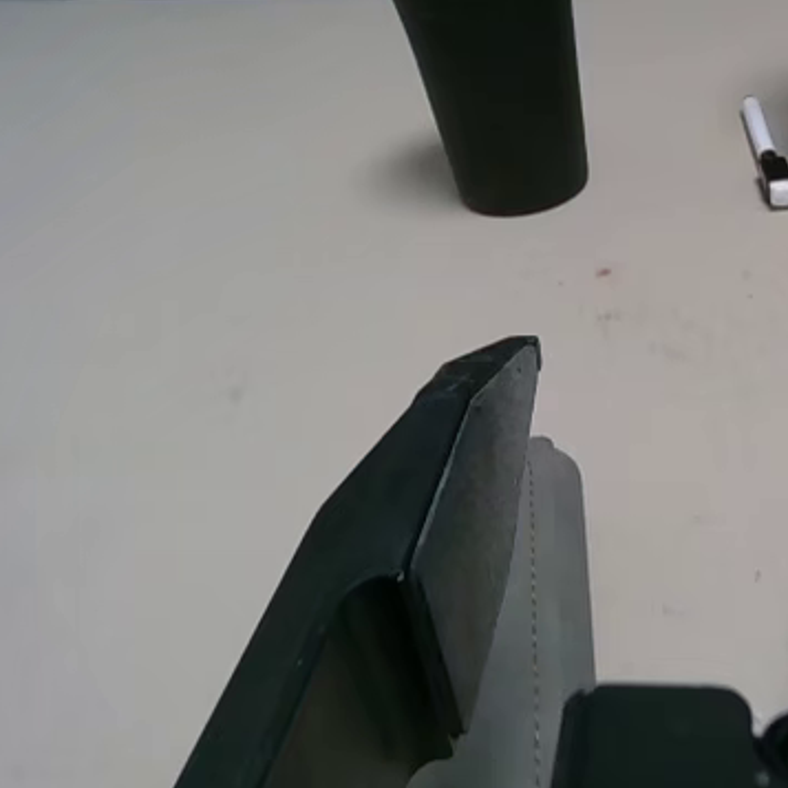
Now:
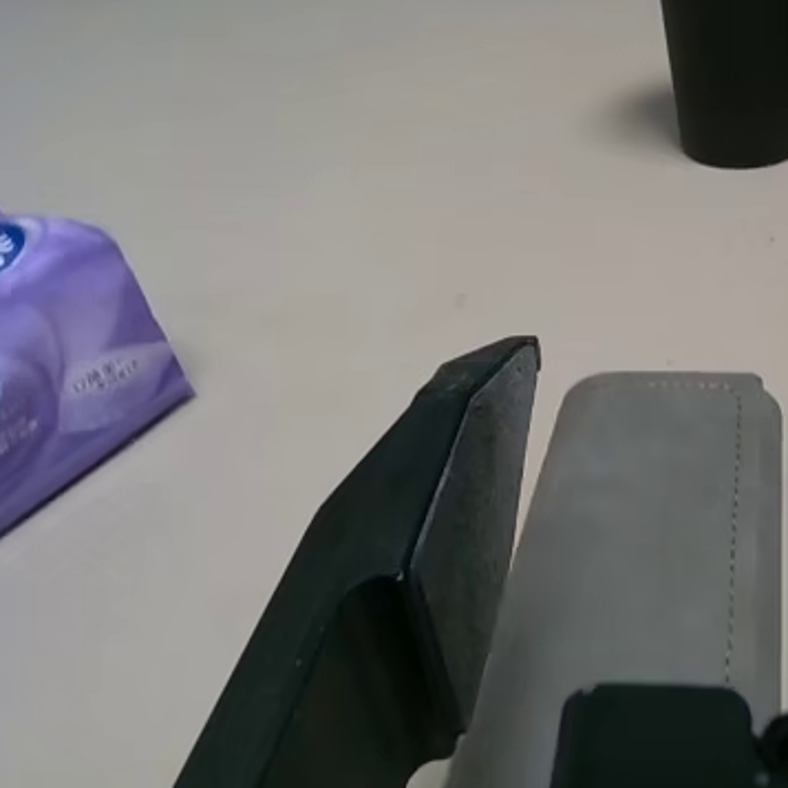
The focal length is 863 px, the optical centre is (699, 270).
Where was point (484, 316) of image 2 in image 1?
[263, 414]
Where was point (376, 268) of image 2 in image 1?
[133, 379]
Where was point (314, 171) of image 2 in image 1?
[49, 277]
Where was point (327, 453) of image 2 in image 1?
[90, 602]
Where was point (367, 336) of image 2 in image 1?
[129, 458]
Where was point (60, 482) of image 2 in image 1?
out of view
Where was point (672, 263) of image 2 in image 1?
[461, 325]
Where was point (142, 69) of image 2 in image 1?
out of view
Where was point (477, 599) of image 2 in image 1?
on the gripper
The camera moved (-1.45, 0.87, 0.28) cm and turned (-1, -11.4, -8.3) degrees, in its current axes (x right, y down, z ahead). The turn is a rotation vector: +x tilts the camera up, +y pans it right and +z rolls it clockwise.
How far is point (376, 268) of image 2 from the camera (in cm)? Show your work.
Same point in image 1: (133, 379)
Lens distortion: too large to triangulate
Estimated depth ≈ 32.8 cm
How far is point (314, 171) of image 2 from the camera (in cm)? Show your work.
Same point in image 1: (49, 277)
Lens distortion: too large to triangulate
Estimated depth ≈ 40.4 cm
